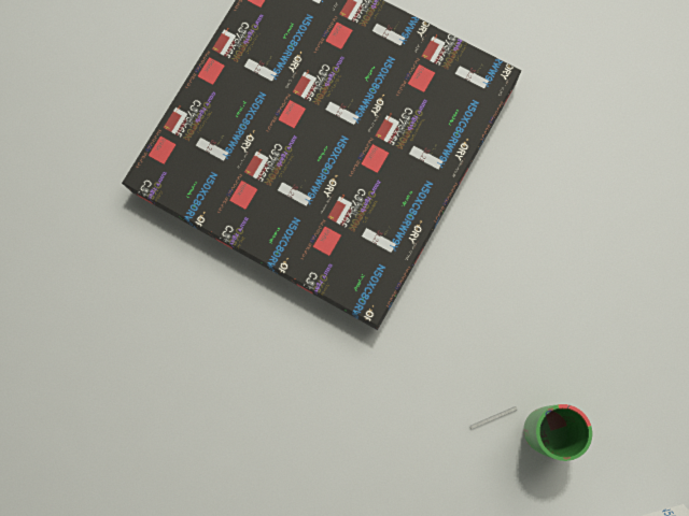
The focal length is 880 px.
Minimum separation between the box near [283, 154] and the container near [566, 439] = 11.1 cm
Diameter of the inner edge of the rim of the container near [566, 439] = 2.9 cm
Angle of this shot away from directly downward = 10°
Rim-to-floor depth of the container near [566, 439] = 5.3 cm
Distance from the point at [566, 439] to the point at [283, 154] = 26.1 cm
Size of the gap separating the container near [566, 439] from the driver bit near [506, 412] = 0.8 cm
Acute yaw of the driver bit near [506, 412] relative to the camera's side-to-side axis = 23°
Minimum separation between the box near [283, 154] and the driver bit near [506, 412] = 8.6 cm
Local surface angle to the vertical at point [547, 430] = 90°
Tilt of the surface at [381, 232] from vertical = 90°
